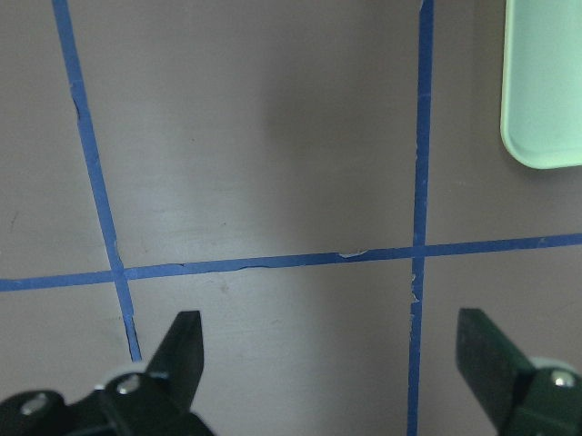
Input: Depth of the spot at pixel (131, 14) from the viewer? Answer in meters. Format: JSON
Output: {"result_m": 0.281}
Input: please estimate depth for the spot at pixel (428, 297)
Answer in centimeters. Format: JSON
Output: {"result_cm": 35.7}
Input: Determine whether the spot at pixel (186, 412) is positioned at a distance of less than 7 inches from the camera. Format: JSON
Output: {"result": true}
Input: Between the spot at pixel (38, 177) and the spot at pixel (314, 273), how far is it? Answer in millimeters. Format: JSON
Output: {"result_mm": 220}
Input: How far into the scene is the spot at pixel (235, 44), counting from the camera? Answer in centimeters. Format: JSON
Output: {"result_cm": 28.9}
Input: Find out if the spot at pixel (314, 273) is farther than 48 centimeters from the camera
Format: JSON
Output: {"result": false}
